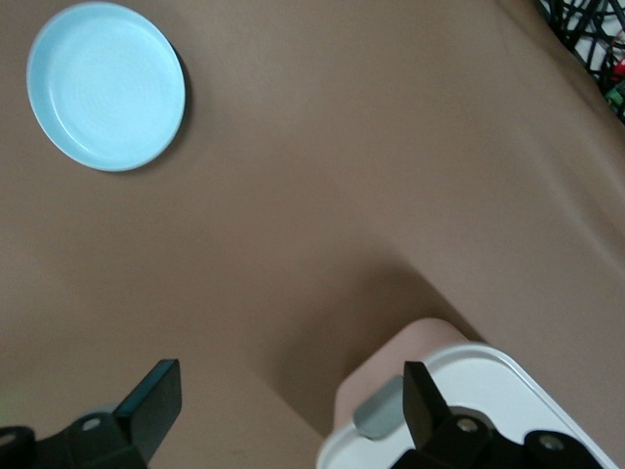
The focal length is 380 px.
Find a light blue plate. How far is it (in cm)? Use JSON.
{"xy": [104, 80], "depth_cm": 45.0}
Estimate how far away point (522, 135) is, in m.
0.46
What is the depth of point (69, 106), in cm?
45.6
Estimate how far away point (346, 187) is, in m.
0.47
